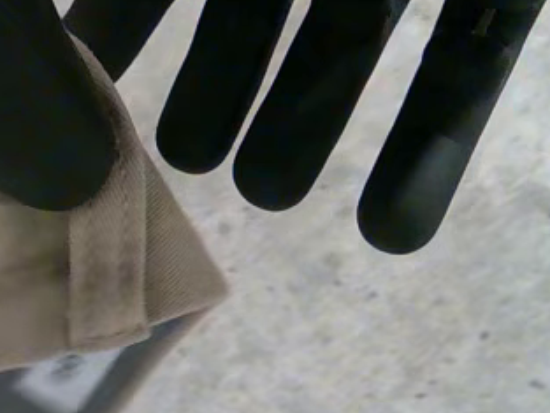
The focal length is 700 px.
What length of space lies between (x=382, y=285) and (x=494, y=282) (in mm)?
95

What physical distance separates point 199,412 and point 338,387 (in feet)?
0.425

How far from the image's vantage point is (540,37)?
65.7 cm

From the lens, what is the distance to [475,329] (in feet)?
2.053

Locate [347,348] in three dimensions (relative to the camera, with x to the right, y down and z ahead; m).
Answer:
(0.063, 0.128, 0.633)

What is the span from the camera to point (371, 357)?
63.0 cm

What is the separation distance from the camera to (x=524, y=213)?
25.03 inches

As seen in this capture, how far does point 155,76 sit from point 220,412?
331 millimetres

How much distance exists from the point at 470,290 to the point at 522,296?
43mm

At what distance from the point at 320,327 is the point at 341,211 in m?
0.108

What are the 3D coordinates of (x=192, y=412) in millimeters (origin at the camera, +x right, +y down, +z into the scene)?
(-77, 192, 637)

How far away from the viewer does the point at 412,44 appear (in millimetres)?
666

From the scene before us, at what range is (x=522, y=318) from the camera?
2.045 ft

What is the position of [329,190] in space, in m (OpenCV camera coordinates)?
(0.048, -0.014, 0.655)

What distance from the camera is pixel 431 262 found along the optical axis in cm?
63.7

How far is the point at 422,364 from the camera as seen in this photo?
0.625m

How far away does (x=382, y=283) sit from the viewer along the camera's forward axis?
2.096 ft
